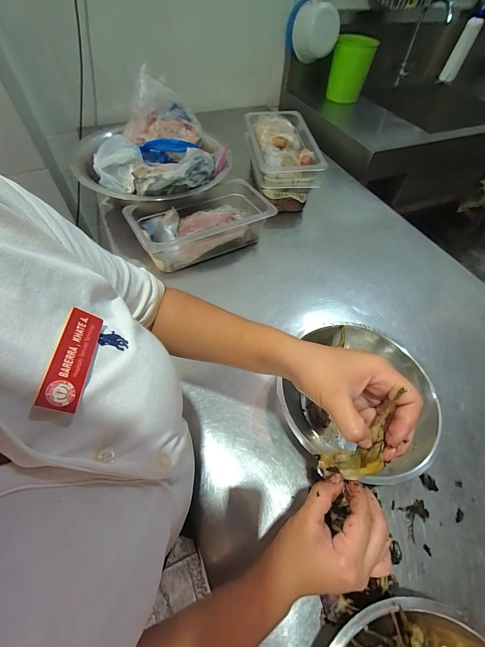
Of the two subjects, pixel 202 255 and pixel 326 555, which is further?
pixel 202 255

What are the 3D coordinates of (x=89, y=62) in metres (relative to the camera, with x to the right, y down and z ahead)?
(-0.483, -0.823, 0.874)

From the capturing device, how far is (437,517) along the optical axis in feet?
1.288

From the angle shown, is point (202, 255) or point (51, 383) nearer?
point (51, 383)

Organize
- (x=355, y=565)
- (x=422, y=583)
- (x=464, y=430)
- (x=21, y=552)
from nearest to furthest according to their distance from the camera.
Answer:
(x=21, y=552) < (x=355, y=565) < (x=422, y=583) < (x=464, y=430)

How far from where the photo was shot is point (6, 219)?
17.1cm

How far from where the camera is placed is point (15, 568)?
129mm

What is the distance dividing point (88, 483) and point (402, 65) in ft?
6.964

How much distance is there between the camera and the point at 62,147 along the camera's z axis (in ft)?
3.510

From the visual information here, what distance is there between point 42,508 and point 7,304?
11.2cm

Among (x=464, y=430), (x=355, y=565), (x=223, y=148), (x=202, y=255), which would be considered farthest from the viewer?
(x=223, y=148)

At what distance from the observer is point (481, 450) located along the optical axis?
44.2 centimetres

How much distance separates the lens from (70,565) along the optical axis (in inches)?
5.61

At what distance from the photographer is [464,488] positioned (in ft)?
1.358

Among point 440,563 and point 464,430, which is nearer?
point 440,563

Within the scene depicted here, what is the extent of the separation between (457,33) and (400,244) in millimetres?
1723

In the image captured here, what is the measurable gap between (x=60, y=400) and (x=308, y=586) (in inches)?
9.54

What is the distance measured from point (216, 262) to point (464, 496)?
0.618 metres

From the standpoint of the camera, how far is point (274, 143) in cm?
77.3

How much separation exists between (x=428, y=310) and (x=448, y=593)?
0.474 metres

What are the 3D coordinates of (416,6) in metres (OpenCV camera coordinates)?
(0.755, -1.377, 1.206)

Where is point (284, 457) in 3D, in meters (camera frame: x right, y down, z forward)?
(0.064, 0.205, 0.424)

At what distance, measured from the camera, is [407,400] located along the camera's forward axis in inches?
8.39
